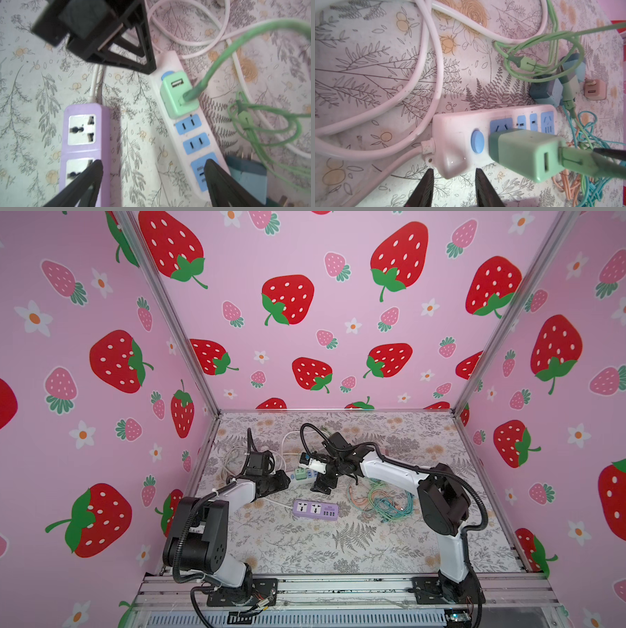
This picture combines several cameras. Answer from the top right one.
Q: which way to nudge the arm for the mint green plug at 526,152, left or right
A: right
Q: lateral/vertical alignment correction for the white power strip at 456,143
(in millimeters)
A: 0 millimeters left, 21 millimeters up
Q: From the tips of the fingers, how far forward along the approach axis is the white power strip at 456,143 (millimeters)?
A: 10 millimeters
